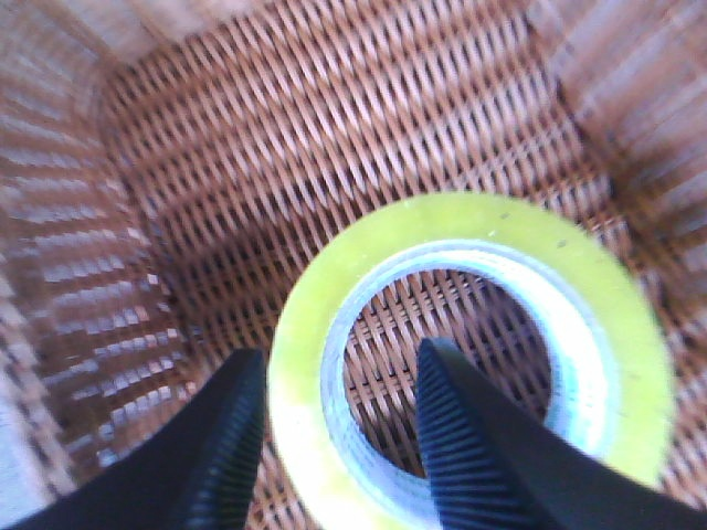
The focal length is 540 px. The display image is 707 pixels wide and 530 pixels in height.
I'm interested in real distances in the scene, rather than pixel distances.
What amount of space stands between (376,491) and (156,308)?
0.11m

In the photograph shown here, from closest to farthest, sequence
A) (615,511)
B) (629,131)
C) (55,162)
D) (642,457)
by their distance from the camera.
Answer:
(615,511)
(642,457)
(629,131)
(55,162)

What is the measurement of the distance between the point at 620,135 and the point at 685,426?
0.367 ft

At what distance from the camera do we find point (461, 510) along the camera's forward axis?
86 mm

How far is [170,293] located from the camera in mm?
225

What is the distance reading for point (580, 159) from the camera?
0.21 m

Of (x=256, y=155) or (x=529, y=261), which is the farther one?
(x=256, y=155)

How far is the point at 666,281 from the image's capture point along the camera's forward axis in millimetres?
200

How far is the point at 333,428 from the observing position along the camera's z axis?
0.17 meters

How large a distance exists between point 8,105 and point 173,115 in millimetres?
60

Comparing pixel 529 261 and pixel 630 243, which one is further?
pixel 630 243

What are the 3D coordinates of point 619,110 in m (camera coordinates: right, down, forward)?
(0.092, -0.045, 0.190)

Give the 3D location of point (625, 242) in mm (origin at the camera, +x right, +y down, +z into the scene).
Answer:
(104, 1, 210)

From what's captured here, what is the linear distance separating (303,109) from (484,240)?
101 millimetres

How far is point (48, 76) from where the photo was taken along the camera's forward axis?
0.706ft

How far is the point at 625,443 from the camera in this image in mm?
160

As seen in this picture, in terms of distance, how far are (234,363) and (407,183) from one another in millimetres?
137

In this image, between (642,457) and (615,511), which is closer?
(615,511)

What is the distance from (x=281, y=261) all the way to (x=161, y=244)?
5.1 centimetres

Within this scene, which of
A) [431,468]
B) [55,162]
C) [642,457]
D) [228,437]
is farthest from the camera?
[55,162]

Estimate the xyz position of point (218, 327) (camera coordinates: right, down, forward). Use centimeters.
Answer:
(-5.6, 3.5, 22.1)

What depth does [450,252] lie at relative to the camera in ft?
0.57

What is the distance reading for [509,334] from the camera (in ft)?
0.70
